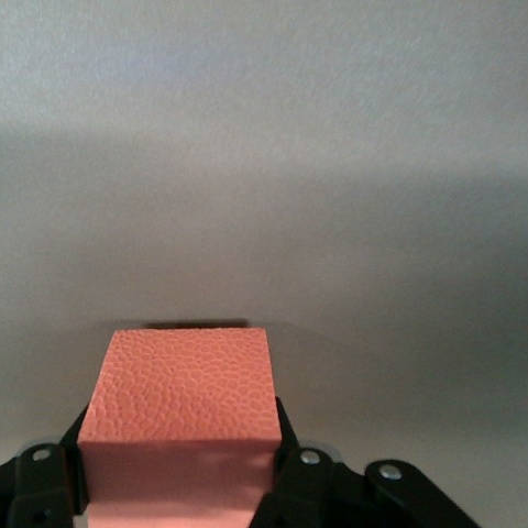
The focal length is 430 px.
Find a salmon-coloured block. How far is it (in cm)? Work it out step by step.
Position in the image: (179, 439)
Opposite edges: (81, 427), (278, 427)
Size in the image = 278 − 81 = 197 px
Real size ≈ 5.7 cm
Depth = focal length × real size / size in the image = 430 × 5.7 / 197 = 12.4 cm
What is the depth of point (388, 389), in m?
0.189
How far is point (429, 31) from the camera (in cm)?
14.3
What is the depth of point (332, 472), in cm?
11.0
